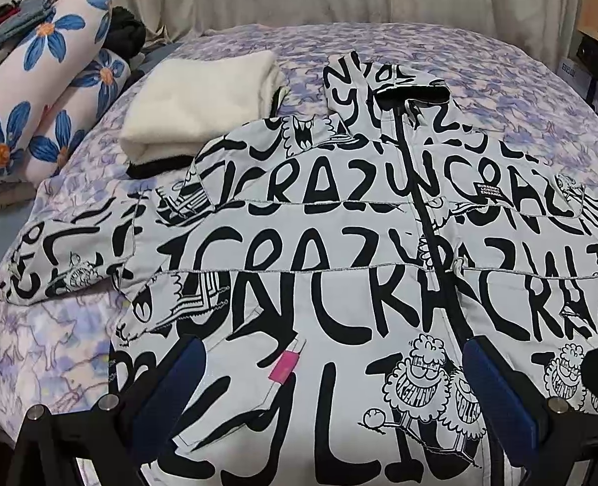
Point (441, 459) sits 16 centimeters from the camera.
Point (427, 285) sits 29 centimeters from the camera.
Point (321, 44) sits 81 centimeters from the camera.
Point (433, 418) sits 19 centimeters from the camera.
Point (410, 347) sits 23 centimeters from the camera.
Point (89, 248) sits 34 centimeters from the camera.
